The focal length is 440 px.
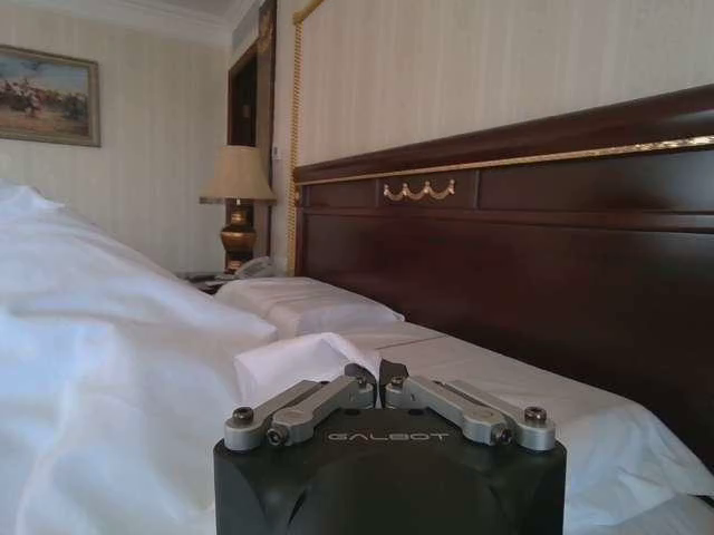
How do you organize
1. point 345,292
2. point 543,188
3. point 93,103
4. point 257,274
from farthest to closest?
point 93,103 > point 257,274 > point 345,292 > point 543,188

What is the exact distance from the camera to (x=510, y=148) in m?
1.014

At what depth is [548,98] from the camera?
3.284 feet

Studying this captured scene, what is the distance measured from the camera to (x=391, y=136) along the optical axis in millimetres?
1559

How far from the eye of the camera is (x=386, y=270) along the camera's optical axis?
1.539 meters

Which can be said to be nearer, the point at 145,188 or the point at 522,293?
the point at 522,293

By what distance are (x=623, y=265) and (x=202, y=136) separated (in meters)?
3.459

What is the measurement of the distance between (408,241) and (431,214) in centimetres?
14.2

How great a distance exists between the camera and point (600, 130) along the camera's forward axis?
822mm

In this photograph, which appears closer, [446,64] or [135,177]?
[446,64]

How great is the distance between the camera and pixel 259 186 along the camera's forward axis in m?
2.444

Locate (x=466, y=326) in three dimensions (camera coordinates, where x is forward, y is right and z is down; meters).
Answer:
(1.202, 0.316, 0.154)

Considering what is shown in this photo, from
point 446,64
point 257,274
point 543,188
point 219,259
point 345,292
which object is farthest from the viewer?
point 219,259

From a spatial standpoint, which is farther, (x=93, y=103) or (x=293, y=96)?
(x=93, y=103)

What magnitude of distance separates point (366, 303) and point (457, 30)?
0.867 m

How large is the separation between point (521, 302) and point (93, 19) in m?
3.628

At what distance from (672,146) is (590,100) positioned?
24.4 centimetres

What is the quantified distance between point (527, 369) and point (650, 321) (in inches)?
9.23

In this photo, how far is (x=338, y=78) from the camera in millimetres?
1913

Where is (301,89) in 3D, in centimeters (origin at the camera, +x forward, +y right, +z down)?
(227.5, -26.0, -94.2)

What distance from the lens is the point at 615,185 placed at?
0.834m

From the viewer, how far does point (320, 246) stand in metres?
2.005

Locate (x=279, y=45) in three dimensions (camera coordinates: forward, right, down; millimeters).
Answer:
(2560, -425, -1325)
